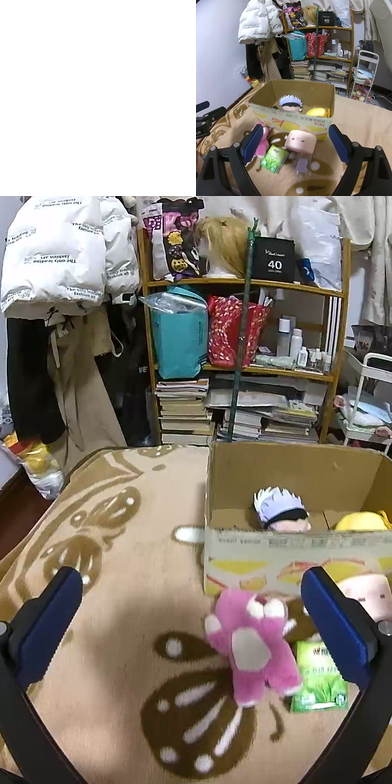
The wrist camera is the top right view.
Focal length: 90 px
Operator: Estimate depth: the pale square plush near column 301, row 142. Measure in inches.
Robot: 8.3
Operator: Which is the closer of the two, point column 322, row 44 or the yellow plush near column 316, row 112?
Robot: yellow plush near column 316, row 112
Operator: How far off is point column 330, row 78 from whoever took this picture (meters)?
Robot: 1.001
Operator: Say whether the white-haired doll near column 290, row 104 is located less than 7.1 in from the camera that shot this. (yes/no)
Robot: No.
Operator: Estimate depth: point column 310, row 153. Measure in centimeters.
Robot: 20.5
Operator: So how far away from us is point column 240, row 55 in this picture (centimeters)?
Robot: 99.6
